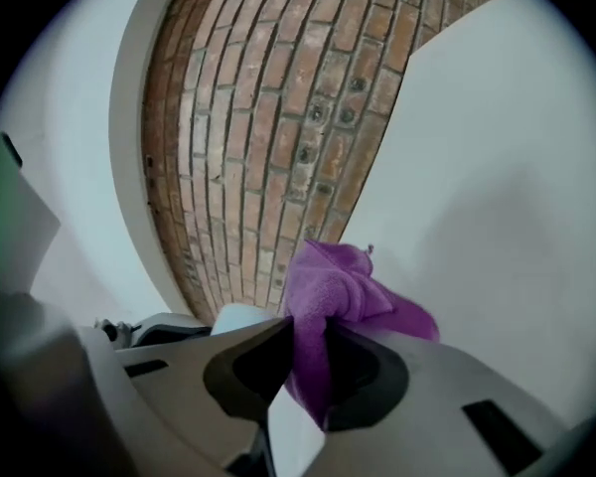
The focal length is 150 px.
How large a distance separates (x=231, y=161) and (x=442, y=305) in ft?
1.553

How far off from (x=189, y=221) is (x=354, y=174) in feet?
1.773

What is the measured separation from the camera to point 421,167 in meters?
0.155

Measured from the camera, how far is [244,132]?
308 millimetres

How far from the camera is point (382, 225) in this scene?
0.766ft

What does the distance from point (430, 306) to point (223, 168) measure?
0.486m

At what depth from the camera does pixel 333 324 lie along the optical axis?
0.281 ft

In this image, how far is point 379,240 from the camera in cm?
23.3

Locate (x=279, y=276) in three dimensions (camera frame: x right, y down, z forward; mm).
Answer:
(-69, 141, 542)

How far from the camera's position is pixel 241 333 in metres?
0.073

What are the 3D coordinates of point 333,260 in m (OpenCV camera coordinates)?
(0.028, 0.018, 0.115)

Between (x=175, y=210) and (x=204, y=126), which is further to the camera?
(x=175, y=210)

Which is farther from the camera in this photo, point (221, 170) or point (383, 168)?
point (221, 170)

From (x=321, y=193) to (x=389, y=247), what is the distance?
21.8 cm

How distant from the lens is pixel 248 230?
45.1 cm

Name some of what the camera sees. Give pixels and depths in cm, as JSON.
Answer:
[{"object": "fan", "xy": [238, 321], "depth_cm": 10.9}, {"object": "cloth", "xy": [334, 295], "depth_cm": 9.4}]

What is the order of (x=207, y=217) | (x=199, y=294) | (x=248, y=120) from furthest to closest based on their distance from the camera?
(x=199, y=294), (x=207, y=217), (x=248, y=120)

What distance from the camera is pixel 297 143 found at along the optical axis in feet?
1.012
